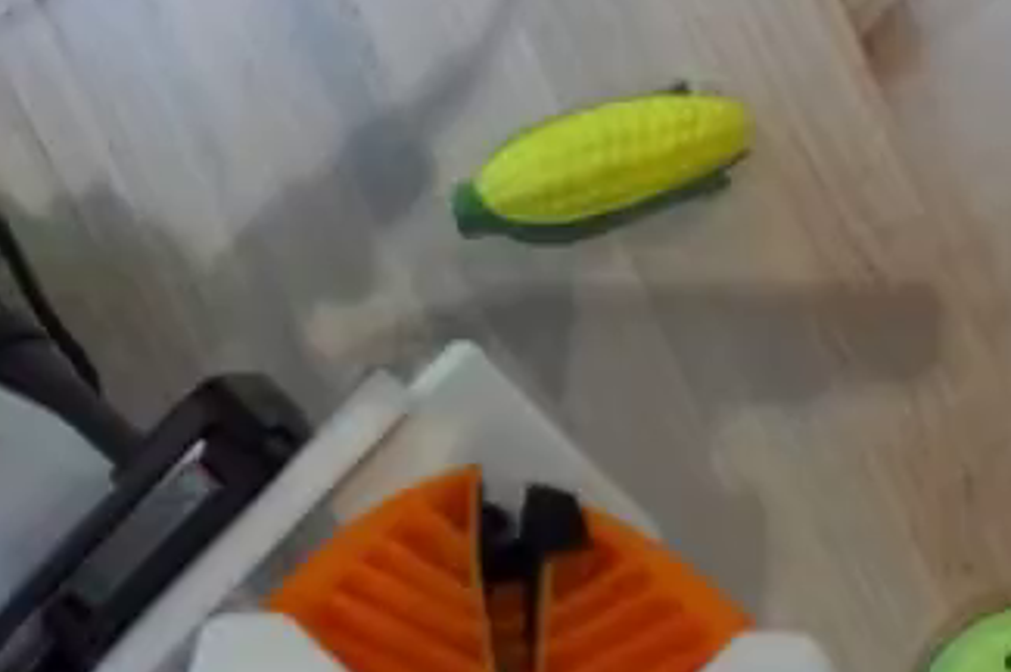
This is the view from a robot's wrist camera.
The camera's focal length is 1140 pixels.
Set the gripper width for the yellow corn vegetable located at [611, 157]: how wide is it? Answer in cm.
Approximately 3.6 cm.
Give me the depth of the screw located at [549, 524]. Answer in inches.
About 7.1 in from the camera.
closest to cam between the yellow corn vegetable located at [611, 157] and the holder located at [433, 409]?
Pretty sure it's the holder.
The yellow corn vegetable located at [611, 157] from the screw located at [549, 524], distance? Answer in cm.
Somewhere around 18.4 cm.
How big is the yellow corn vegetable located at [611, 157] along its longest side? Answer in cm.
My estimate is 9.4 cm.
